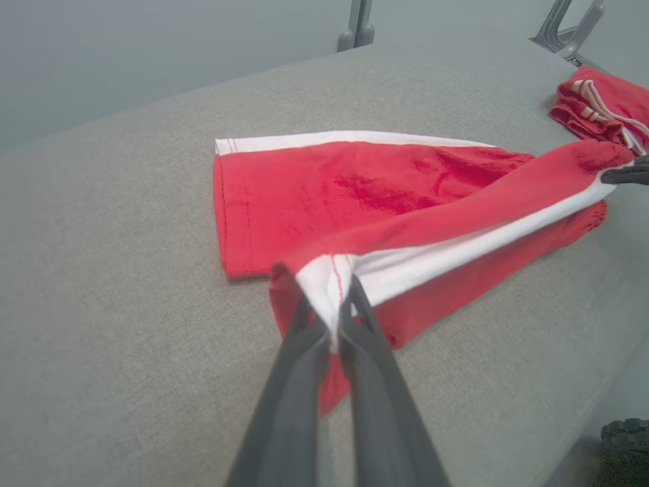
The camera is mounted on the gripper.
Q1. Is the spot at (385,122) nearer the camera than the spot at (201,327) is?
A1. No.

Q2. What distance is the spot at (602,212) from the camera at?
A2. 31.4 centimetres.

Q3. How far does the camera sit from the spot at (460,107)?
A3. 39.2 centimetres.

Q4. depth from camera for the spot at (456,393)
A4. 22.6 centimetres.

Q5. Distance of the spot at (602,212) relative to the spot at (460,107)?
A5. 19.0 centimetres.

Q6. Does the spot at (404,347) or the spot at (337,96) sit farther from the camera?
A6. The spot at (337,96).

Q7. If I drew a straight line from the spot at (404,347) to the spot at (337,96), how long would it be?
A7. 28.7 centimetres.

